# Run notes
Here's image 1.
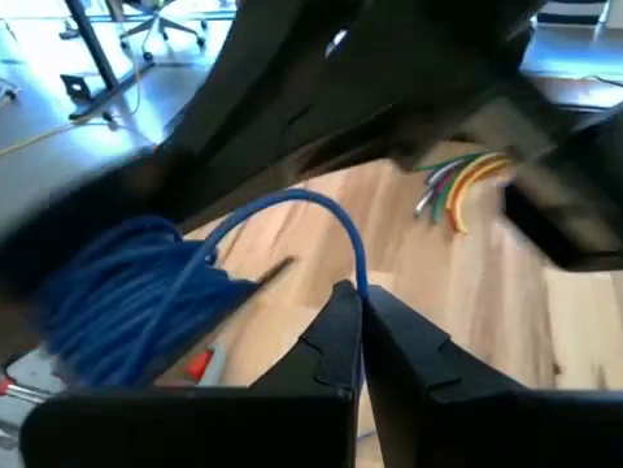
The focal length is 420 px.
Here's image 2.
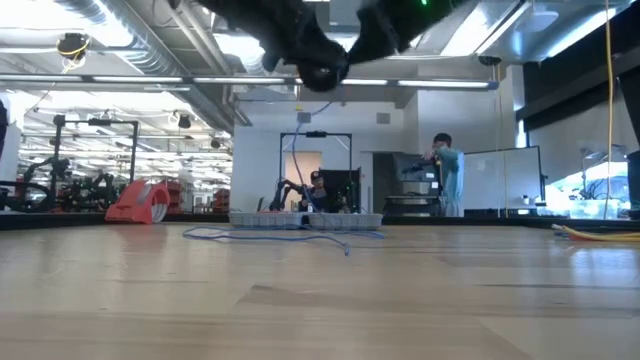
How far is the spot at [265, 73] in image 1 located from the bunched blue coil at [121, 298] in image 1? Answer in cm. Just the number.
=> 6.5
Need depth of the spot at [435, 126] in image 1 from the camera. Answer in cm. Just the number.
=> 11.7
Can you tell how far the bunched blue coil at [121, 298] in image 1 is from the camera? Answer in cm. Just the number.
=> 9.6
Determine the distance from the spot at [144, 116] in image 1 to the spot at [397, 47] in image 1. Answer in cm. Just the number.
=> 279.6
